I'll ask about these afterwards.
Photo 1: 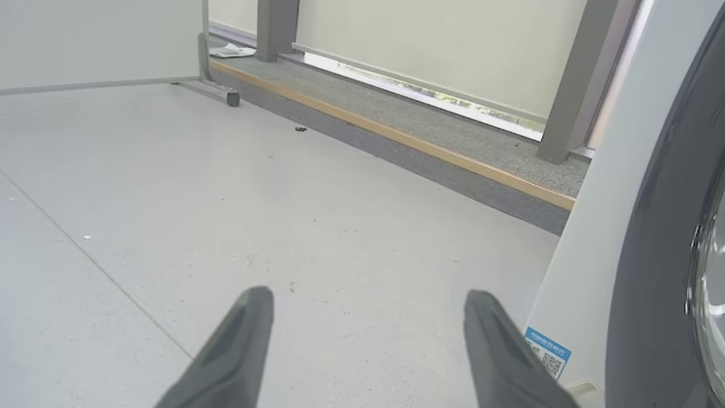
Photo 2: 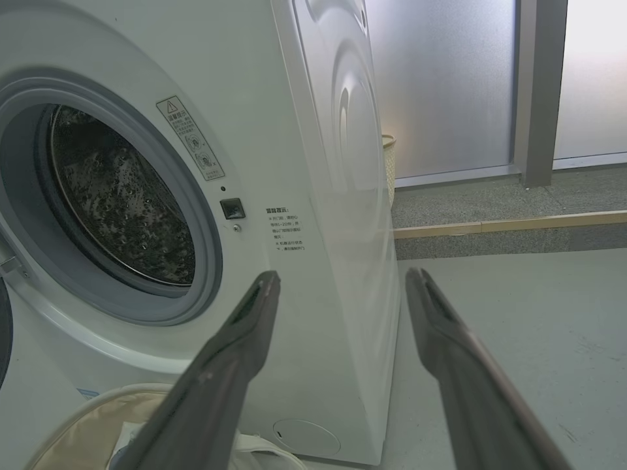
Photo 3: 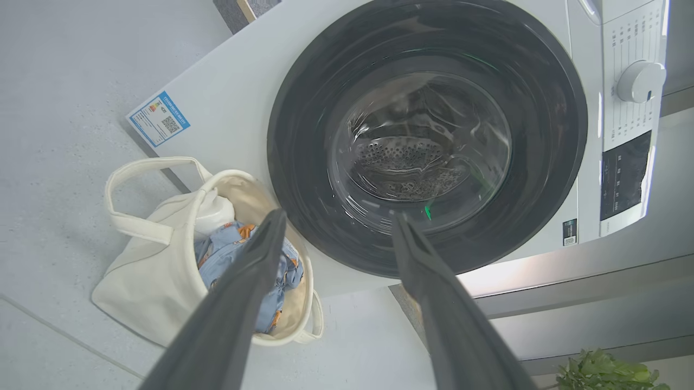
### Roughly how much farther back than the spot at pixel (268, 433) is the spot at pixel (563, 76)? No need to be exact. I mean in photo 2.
Taking the spot at pixel (268, 433) as the reference, the spot at pixel (563, 76) is farther away by 0.4 m.

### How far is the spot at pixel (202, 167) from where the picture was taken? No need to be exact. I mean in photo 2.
From where the picture was taken, the spot at pixel (202, 167) is about 0.3 m away.

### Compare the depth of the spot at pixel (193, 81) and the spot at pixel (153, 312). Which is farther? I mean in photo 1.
Measured from the camera, the farther of the spot at pixel (193, 81) and the spot at pixel (153, 312) is the spot at pixel (193, 81).

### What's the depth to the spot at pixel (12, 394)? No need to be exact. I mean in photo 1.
The spot at pixel (12, 394) is at a depth of 0.7 m.

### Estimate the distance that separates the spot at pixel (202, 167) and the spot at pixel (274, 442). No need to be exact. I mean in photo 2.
In the real scene, the spot at pixel (202, 167) and the spot at pixel (274, 442) are separated by 0.5 m, point to point.

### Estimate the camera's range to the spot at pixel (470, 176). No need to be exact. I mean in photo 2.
The estimated depth of the spot at pixel (470, 176) from the camera is 1.2 m.

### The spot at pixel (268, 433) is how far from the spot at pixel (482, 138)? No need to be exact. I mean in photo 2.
The spot at pixel (482, 138) and the spot at pixel (268, 433) sit about 1.1 m from each other.

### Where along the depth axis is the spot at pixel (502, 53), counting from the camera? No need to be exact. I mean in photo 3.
The distance from the camera to the spot at pixel (502, 53) is 0.3 m.

